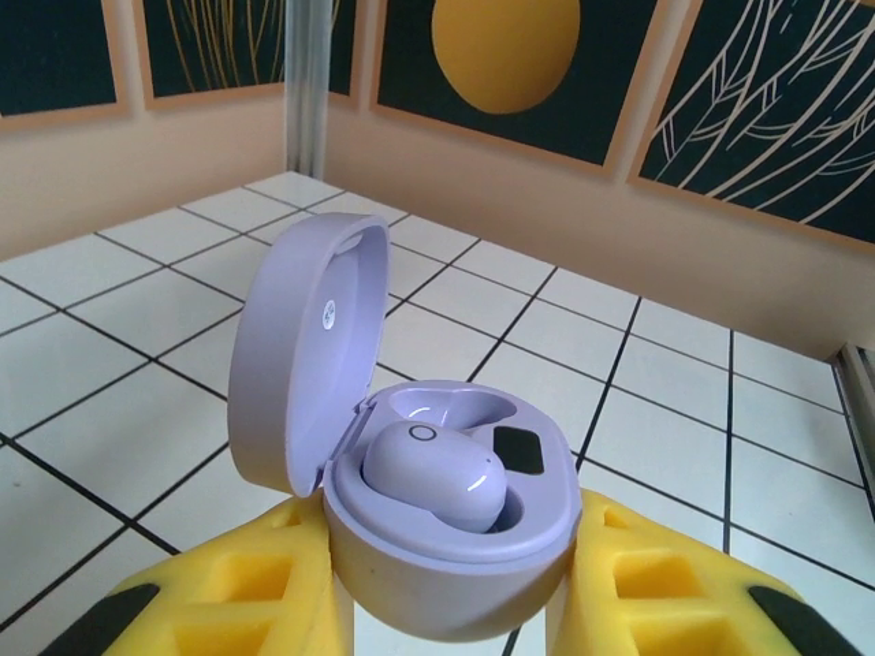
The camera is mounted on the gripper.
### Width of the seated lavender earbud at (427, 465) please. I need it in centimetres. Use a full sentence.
From the image, the width of the seated lavender earbud at (427, 465) is estimated at 1.2 centimetres.

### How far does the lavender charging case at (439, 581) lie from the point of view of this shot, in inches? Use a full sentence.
Relative to the camera, the lavender charging case at (439, 581) sits at a depth of 2.6 inches.

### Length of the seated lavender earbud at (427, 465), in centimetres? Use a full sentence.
Tip to tip, the seated lavender earbud at (427, 465) measures about 2.0 centimetres.

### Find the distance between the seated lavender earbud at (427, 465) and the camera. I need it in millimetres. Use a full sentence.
The seated lavender earbud at (427, 465) lies at roughly 74 millimetres from the camera.

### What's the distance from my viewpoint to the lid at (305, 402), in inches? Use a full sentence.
From the viewpoint of this photo, the lid at (305, 402) is 3.4 inches away.

